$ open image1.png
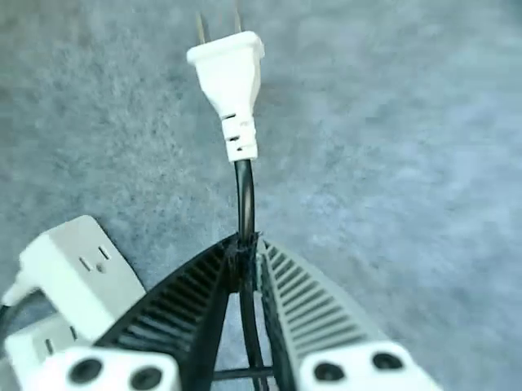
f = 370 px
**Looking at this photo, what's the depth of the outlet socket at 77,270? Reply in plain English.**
Somewhere near 13.6 centimeters.

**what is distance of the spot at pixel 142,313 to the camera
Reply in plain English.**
9.0 centimeters.

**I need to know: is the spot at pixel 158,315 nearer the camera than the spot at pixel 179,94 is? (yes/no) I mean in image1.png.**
yes

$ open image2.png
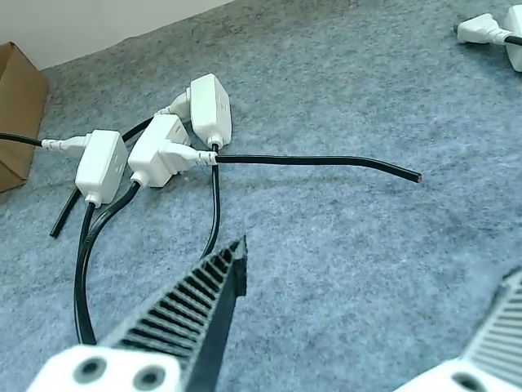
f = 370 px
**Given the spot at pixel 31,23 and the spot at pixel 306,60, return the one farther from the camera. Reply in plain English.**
The spot at pixel 31,23 is further away.

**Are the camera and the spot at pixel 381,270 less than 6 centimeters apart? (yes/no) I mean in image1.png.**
no

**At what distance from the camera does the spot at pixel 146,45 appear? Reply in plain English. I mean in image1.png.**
It's roughly 14.3 centimeters from the lens.

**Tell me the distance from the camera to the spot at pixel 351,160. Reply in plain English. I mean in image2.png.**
Approximately 21.8 centimeters.

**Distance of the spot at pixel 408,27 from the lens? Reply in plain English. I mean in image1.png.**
I'd say 12.6 centimeters.

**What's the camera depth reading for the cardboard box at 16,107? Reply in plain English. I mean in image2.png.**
31.8 centimeters from the camera.

